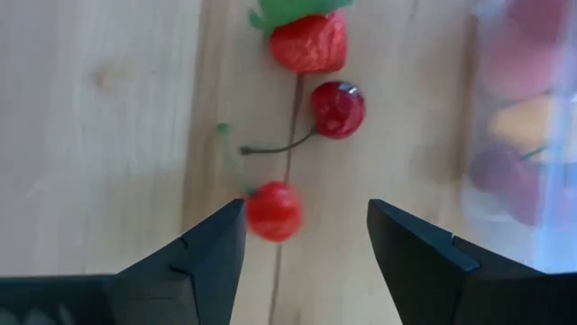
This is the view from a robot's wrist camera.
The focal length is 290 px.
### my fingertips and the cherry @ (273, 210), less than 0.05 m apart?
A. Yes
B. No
A

